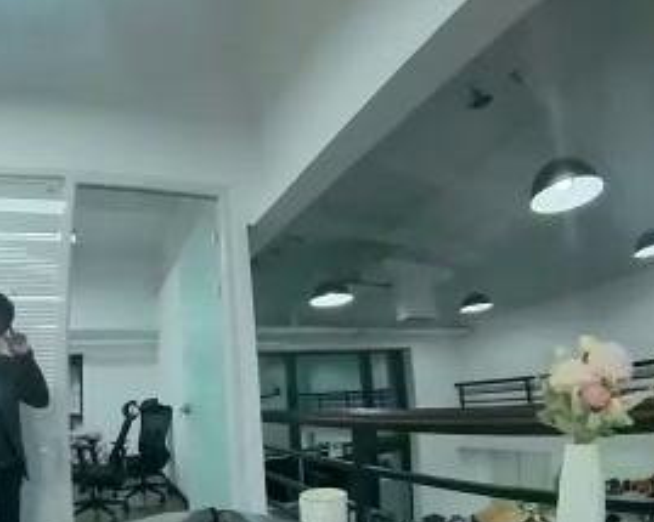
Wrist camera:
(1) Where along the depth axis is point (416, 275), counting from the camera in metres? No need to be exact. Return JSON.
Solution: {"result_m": 4.9}
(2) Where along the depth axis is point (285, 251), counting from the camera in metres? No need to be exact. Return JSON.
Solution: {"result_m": 5.1}
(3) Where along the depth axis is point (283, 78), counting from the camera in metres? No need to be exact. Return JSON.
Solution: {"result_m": 2.1}
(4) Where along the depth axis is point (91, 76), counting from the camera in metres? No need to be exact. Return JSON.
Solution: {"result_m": 2.0}
